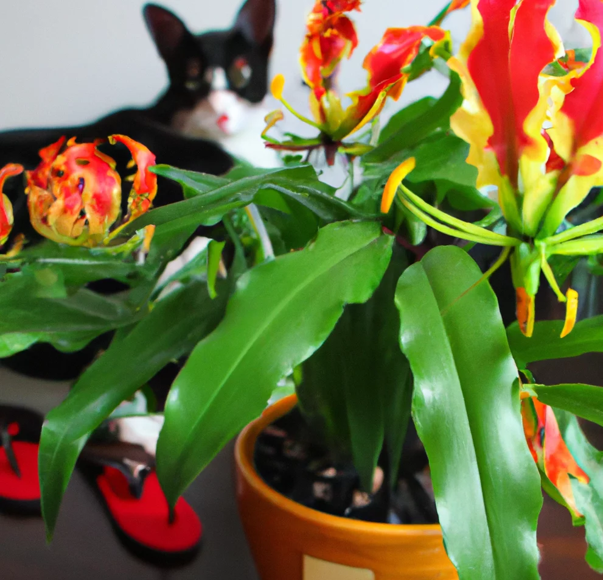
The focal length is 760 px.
Ignore everything else; how wide is the green leaf at (264, 343)? [cm] Roughly is fine. Don't use digits.
Answer:
four centimetres
I'd like the distance from the camera to the pot rim at (296, 507). [cm] Roughly is fine. Don't use digits.
Answer:
thirty-eight centimetres
I'm curious how long the green leaf at (264, 343) is. [cm] Roughly is fine. Don't use digits.
Answer:
fourteen centimetres
What's the distance to the green leaf at (264, 343) from the camera position? [cm] Roughly is fine. Don't use digits.
Answer:
thirty-two centimetres
camera to the red and yellow flower at (86, 191) distance pls
[cm] Roughly is fine. Don't use digits.
Answer:
forty-two centimetres
For a 10 centimetres opening, is the red and yellow flower at (86, 191) narrow enough?
Answer:
yes
